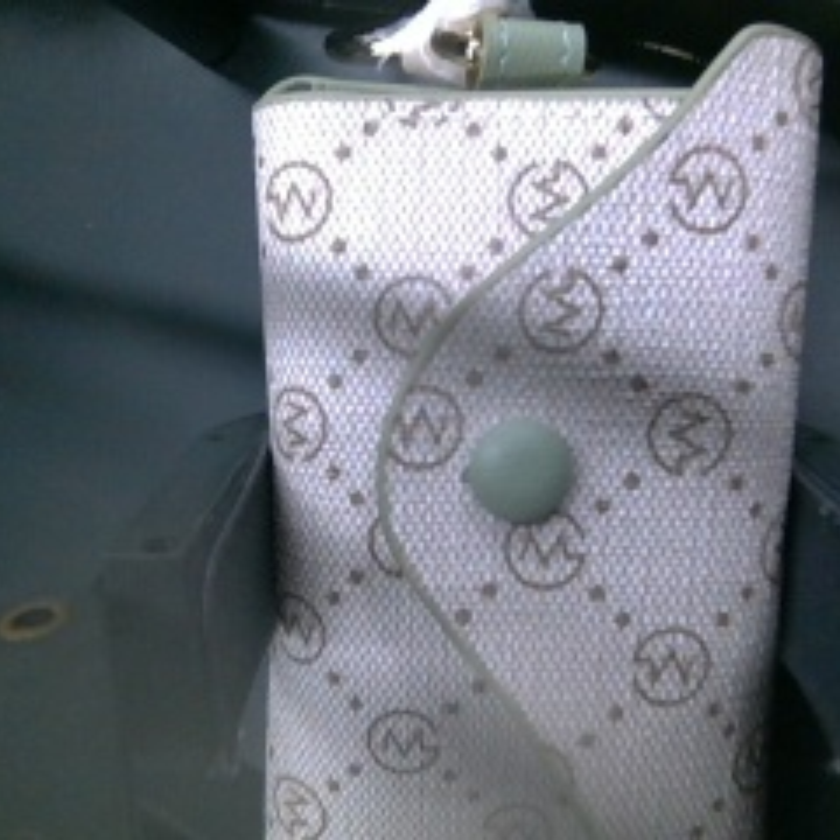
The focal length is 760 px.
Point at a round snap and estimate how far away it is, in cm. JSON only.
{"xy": [519, 463], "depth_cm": 7.4}
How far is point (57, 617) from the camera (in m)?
0.06
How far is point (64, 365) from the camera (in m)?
0.15
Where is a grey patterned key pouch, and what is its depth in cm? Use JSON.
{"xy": [537, 246], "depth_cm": 7.3}
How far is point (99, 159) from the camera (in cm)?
14.9
